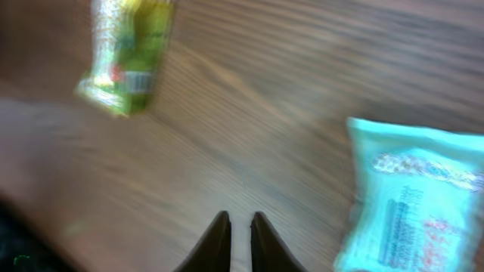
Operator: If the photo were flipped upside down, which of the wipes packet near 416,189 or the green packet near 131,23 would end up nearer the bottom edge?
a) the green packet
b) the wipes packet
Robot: a) the green packet
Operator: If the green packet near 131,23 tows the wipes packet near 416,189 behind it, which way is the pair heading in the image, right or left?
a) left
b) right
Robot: a) left
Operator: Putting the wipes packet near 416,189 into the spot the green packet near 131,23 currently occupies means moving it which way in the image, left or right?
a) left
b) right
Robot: a) left
